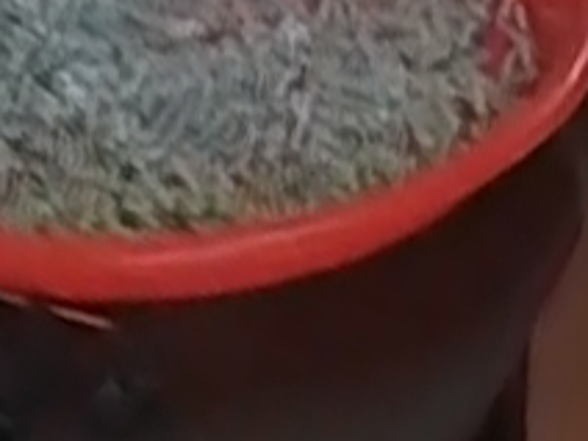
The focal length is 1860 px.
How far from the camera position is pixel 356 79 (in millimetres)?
501

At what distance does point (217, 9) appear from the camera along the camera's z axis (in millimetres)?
537

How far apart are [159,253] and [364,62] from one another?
0.11 m

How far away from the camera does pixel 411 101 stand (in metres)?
0.49

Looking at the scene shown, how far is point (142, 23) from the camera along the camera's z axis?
530 millimetres

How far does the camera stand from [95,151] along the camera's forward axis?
47.7cm

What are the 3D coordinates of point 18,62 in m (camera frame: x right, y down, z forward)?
(-0.073, -0.042, 0.504)

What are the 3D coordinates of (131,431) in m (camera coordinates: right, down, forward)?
(-0.035, 0.046, 0.412)

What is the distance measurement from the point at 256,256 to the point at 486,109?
0.300 ft

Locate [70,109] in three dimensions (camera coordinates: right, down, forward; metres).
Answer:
(-0.058, -0.029, 0.490)

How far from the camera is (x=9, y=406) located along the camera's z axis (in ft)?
1.37

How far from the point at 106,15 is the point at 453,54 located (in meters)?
0.10

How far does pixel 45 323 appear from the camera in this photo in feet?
1.44

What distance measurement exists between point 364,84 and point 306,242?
8.6 centimetres

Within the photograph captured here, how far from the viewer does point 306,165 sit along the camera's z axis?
1.563 ft

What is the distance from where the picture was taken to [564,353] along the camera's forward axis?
4.817 feet
